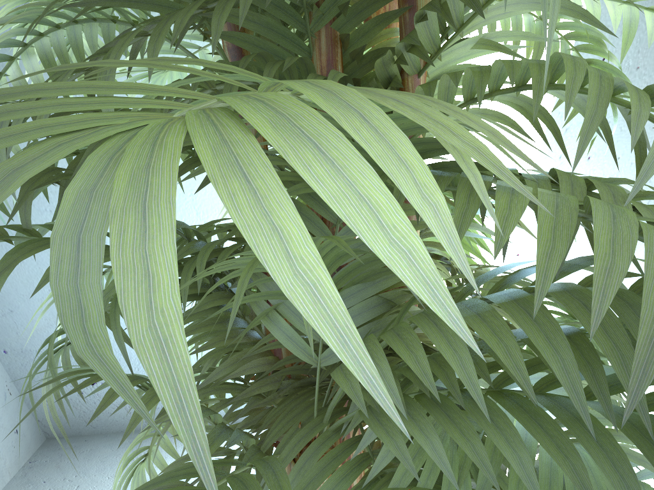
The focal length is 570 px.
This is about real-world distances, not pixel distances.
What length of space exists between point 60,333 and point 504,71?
43 centimetres

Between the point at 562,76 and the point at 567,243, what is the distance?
1.85 ft

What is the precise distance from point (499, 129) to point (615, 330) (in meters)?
1.81

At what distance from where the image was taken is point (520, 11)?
47 cm

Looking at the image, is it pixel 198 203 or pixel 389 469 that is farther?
pixel 198 203

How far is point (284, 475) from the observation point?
0.35 metres

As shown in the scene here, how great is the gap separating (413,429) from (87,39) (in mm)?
547

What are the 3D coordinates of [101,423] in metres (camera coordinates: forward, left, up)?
(2.36, 0.94, -0.75)

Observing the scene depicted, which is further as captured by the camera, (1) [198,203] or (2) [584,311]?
(1) [198,203]

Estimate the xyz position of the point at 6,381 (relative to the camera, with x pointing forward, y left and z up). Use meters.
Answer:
(2.06, 1.17, -0.50)

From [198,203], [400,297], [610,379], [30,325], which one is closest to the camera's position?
[610,379]

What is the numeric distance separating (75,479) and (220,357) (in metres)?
1.75

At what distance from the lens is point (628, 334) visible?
267mm

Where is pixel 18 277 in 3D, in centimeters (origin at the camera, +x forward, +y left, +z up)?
(177, 96, -10)

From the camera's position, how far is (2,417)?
2019 millimetres

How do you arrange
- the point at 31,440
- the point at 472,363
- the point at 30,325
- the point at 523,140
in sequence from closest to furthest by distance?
1. the point at 523,140
2. the point at 472,363
3. the point at 30,325
4. the point at 31,440

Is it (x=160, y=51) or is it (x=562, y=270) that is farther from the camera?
(x=160, y=51)

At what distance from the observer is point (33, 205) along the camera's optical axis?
1594mm

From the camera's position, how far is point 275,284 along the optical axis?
0.46m

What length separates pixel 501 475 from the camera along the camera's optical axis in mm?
377

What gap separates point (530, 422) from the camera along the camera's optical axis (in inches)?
11.7

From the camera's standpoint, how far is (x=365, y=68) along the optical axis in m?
0.52

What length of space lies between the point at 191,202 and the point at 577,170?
1.17 metres
